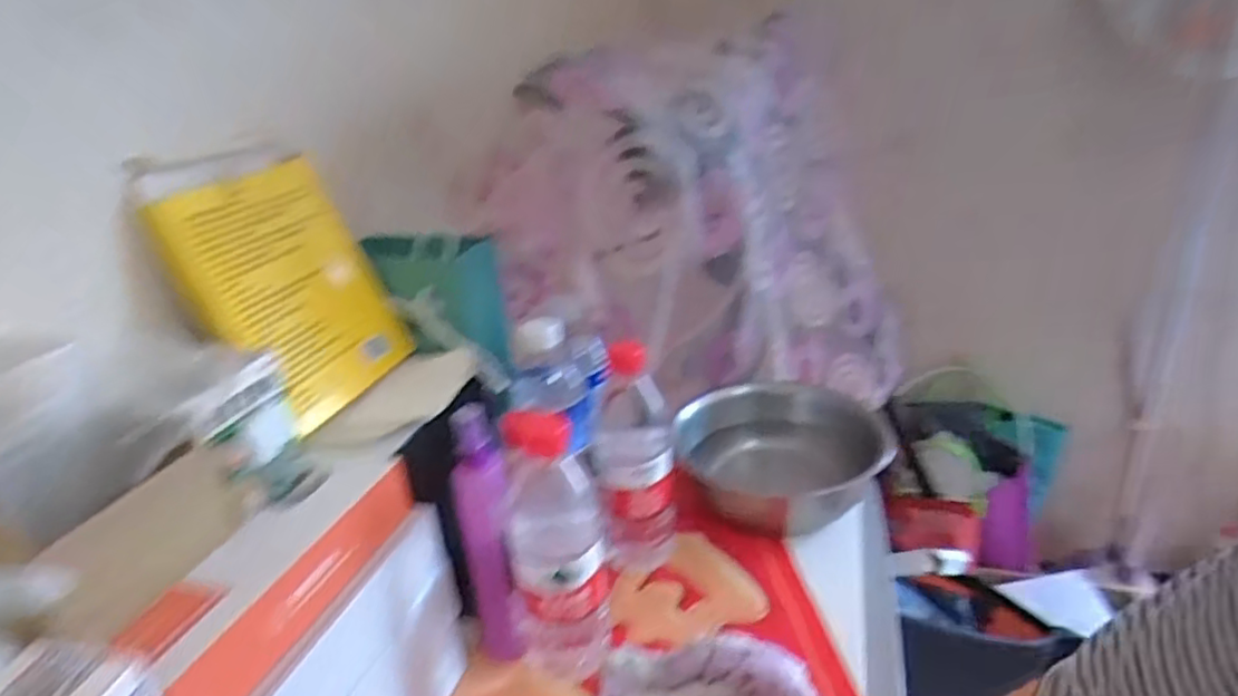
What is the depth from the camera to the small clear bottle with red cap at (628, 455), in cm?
62.0
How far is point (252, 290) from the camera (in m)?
0.52
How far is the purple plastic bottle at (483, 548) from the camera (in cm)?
52.8
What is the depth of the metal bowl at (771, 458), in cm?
71.4
